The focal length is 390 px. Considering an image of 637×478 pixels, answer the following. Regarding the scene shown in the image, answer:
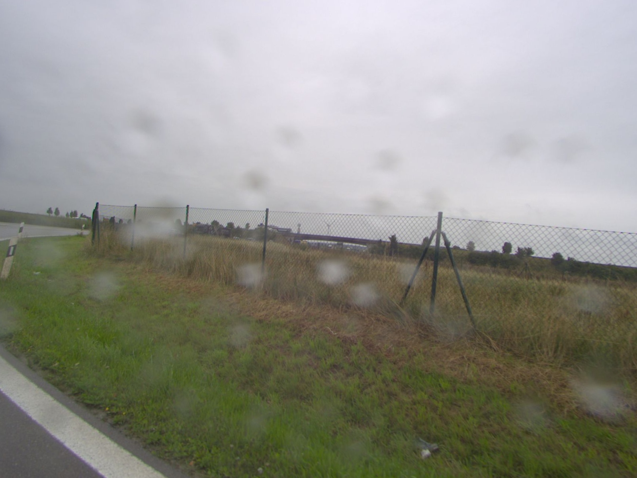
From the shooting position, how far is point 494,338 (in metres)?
5.28

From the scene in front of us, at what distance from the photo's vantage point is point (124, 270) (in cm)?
1035

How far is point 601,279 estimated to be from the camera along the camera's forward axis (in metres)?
36.0

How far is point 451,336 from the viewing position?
542cm

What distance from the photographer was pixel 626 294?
28.9 meters

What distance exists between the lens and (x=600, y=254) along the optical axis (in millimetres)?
4888

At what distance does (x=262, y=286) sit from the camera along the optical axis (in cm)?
781

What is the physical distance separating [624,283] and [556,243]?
125 feet

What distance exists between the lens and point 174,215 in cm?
1010

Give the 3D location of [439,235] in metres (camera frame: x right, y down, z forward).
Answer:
(1.74, -0.05, 5.64)

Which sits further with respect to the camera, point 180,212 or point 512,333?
point 180,212

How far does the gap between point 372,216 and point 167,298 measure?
174 inches

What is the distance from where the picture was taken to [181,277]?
945 cm

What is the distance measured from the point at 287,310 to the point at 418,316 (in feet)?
7.45

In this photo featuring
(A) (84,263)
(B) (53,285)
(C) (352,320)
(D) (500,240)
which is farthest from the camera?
(A) (84,263)

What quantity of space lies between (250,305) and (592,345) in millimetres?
5223

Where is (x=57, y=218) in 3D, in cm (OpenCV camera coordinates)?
(-3468, -260, 5238)

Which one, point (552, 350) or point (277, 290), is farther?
point (277, 290)

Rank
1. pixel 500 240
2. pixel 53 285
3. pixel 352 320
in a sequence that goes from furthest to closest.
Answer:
pixel 53 285
pixel 352 320
pixel 500 240

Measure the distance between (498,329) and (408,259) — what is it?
141 feet

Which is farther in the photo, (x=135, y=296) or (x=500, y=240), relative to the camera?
(x=135, y=296)

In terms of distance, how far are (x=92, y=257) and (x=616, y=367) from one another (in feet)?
44.9

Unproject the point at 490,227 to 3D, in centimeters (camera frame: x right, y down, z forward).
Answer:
(237, -16, 543)
